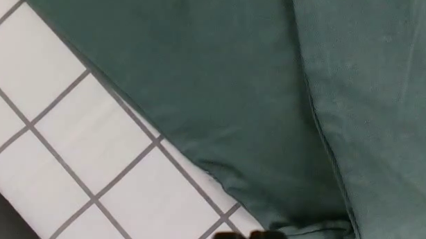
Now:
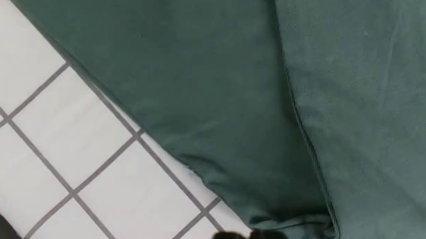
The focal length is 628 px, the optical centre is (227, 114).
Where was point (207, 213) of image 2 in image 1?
[227, 218]
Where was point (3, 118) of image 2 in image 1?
[25, 125]
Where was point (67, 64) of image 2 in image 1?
[88, 71]
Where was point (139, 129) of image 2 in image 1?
[159, 135]
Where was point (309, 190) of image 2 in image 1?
[329, 196]
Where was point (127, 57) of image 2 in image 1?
[146, 64]
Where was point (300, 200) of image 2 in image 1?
[319, 206]
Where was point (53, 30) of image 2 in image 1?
[74, 37]
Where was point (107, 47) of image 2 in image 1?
[127, 54]
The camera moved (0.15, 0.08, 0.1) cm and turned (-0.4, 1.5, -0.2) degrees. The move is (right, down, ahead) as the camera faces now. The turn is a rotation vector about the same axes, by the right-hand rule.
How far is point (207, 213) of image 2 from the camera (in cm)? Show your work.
Same point in image 1: (227, 218)
Lens distortion: small
Without the rotation = (227, 218) rotated by (0.4, -1.5, 0.2) degrees = (210, 214)
Parallax in x = 210 - 207 = 3 px, too small to triangulate
Depth ~ 29.6 cm
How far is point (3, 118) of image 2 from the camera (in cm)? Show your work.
Same point in image 1: (25, 125)
Lens distortion: small
Without the rotation = (25, 125) rotated by (0.4, -1.5, 0.2) degrees = (7, 120)
Parallax in x = 7 - 3 = 4 px, too small to triangulate
Depth ~ 31.0 cm
